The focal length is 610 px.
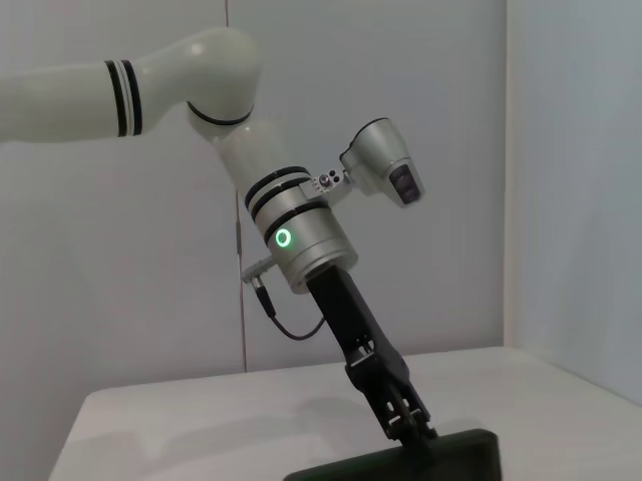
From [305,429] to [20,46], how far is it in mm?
534

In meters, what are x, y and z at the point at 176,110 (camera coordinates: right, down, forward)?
(-0.185, -0.161, 0.744)

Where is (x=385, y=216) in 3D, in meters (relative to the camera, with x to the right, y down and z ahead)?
(0.079, -0.035, 0.832)

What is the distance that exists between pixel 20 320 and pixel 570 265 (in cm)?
67.7

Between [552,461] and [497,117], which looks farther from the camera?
[497,117]

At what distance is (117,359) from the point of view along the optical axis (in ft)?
2.532

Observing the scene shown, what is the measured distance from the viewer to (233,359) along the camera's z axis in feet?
2.656

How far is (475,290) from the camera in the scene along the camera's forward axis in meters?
0.879

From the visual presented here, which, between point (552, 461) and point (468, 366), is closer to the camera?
point (552, 461)

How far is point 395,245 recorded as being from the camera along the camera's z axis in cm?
84.2

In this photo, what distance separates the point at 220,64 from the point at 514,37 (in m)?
0.529

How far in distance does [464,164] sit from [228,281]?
1.190ft

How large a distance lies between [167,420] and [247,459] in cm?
13.3

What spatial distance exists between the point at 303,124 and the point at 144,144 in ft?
0.651

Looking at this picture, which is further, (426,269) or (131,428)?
(426,269)

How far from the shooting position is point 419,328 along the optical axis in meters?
0.869

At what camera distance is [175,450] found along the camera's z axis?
59.8 centimetres

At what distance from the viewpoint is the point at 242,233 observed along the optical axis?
2.584ft

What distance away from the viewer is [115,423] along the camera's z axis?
0.659 metres

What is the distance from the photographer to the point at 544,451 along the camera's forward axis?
0.584 m

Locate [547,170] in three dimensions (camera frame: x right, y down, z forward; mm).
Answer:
(283, -93, 791)
